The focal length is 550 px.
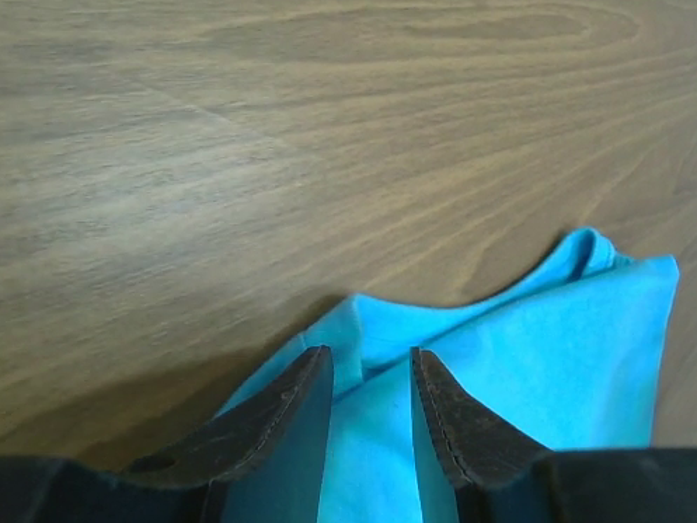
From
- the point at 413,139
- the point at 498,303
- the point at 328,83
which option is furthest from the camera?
the point at 498,303

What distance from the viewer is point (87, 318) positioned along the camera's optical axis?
0.124m

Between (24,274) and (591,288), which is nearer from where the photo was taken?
(24,274)

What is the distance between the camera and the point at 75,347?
0.123 metres

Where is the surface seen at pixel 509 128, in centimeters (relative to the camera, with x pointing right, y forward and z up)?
(6.8, 22.9, 5.6)

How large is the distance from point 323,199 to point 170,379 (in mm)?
66

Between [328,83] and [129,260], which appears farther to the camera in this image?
[328,83]

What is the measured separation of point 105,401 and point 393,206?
104 mm

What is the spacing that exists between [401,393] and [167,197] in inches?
3.56

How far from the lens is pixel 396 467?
0.550 feet

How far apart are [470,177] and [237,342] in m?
0.114

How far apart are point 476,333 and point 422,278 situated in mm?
29

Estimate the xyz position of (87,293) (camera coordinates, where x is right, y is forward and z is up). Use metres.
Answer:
(-0.057, 0.124, -0.007)

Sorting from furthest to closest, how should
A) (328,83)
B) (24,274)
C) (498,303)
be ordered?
(498,303) > (328,83) > (24,274)

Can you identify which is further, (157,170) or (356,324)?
(356,324)

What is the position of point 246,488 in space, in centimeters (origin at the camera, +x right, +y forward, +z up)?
(-1.2, 6.2, -2.6)

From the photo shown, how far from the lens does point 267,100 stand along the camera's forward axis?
0.153m

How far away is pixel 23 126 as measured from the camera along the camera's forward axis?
11.6 cm

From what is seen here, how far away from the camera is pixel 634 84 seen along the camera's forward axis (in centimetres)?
31.2

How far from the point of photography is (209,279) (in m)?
0.143

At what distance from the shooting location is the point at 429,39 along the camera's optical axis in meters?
0.194

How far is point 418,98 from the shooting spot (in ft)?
0.628
